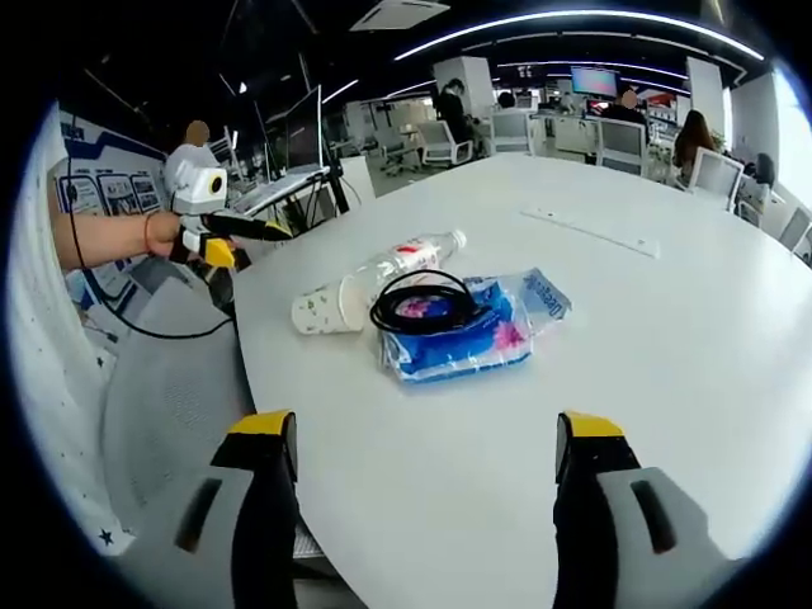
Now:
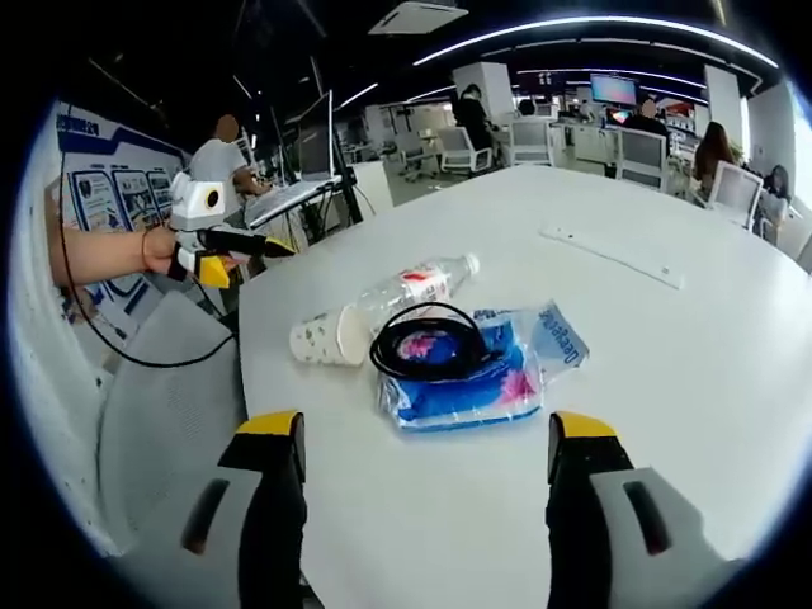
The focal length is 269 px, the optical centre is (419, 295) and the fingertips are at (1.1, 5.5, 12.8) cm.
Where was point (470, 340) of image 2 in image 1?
[462, 301]
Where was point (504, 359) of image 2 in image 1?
[494, 310]
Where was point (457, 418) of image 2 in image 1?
[455, 366]
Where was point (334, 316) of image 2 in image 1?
[334, 287]
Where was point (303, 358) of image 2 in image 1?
[305, 329]
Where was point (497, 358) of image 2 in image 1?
[488, 311]
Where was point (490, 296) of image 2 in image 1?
[477, 266]
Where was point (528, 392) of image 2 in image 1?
[518, 340]
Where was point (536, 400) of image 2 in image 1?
[526, 347]
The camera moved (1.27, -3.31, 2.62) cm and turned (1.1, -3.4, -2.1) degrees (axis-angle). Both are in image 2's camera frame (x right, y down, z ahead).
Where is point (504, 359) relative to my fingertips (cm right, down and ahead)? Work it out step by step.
Match in image 1: (494, 310)
Lens distortion: too large to triangulate
Estimated depth: about 21.8 cm
Right of the camera: about 7.2 cm
Down from the camera: about 5.5 cm
Offset = (right, down, depth) - fingertips = (7.2, 5.5, 21.8) - (1.1, 5.5, 12.8) = (6.1, 0.0, 9.0) cm
Is that point where the fingertips would close? no
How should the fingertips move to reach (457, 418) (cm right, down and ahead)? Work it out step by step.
Match in image 1: (455, 366)
Lens distortion: too large to triangulate
Estimated depth: about 21.0 cm
Right of the camera: about 3.2 cm
Down from the camera: about 10.5 cm
Offset = (right, down, depth) - fingertips = (3.2, 10.5, 21.0) - (1.1, 5.5, 12.8) = (2.1, 5.0, 8.2) cm
Is that point where the fingertips would close? no
